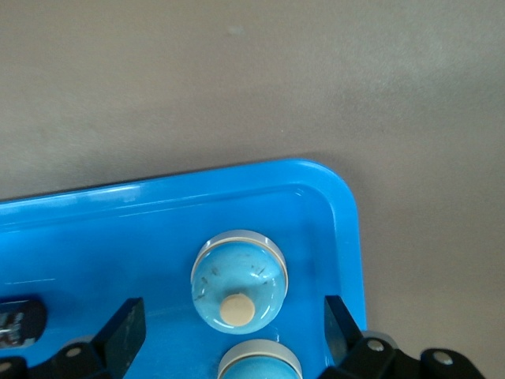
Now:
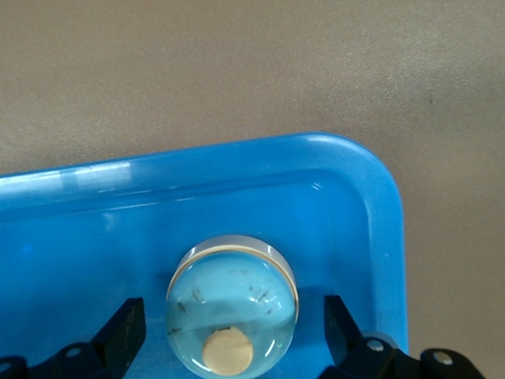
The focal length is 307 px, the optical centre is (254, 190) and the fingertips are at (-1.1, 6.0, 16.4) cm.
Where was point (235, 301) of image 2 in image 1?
[241, 276]
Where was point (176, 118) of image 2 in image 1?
[195, 145]
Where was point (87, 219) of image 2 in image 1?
[121, 221]
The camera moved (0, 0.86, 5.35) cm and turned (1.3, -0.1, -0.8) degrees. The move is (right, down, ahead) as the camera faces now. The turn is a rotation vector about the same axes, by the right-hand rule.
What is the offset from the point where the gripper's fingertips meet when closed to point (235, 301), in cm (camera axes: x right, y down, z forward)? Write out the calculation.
In image 1: (241, 276)
Lens distortion: small
Without the rotation = (241, 276) rotated by (-1.3, 0.1, 0.8) degrees = (240, 283)
Disparity in y = 283 - 301 = -18 px
Pixels from centre = 283 - 190 = 93 px
Depth = (focal length * move down - pixels from centre * move ahead) / disparity = (307 * 0.86 - 93 * 5.35) / (-18) = (264.02 - 497.55) / (-18) = -233.53 / (-18) = 13.0 cm
Right of the camera = (x - centre x) * depth / focal length = (235 - 254) * 13.0 / 307 = -0.8 cm
Down from the camera = (y - centre y) * depth / focal length = (301 - 190) * 13.0 / 307 = 4.7 cm
From the fingertips = (right, down, depth) - fingertips = (-0.8, 4.7, 13.0) - (-1.1, 6.0, 16.4) = (0.3, -1.3, -3.4) cm
Is that point where the fingertips would close? maybe
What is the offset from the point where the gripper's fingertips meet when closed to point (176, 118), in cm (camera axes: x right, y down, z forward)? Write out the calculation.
In image 1: (195, 145)
Lens distortion: small
Without the rotation = (195, 145) rotated by (-1.3, 0.1, 0.8) degrees = (196, 151)
Disparity in y = 151 - 118 = 33 px
Pixels from centre = 151 - 190 = -39 px
Depth = (focal length * move down - pixels from centre * move ahead) / disparity = (307 * 0.86 - (-39) * 5.35) / 33 = (264.02 - (-208.65)) / 33 = 472.67 / 33 = 14.3 cm
Right of the camera = (x - centre x) * depth / focal length = (176 - 254) * 14.3 / 307 = -3.6 cm
Down from the camera = (y - centre y) * depth / focal length = (118 - 190) * 14.3 / 307 = -3.4 cm
From the fingertips = (right, down, depth) - fingertips = (-3.6, -3.4, 14.3) - (-1.1, 6.0, 16.4) = (-2.5, -9.4, -2.1) cm
Is that point where the fingertips would close? no
